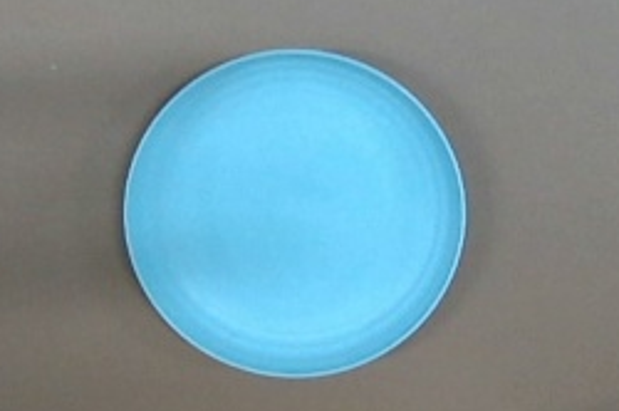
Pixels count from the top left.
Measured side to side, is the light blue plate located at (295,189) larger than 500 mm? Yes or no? No
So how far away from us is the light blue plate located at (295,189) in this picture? About 22.7 in
